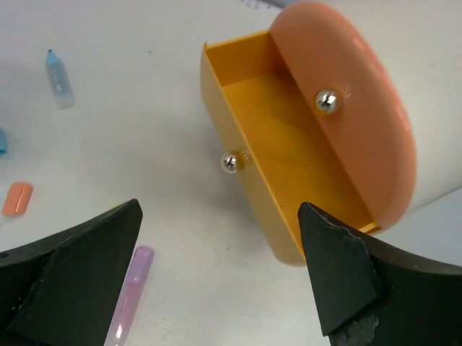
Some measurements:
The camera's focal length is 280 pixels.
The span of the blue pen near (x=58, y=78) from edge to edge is 1.0 inches.
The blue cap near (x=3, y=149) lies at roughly 15.1 inches from the camera.
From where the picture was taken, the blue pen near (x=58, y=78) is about 16.5 inches away.
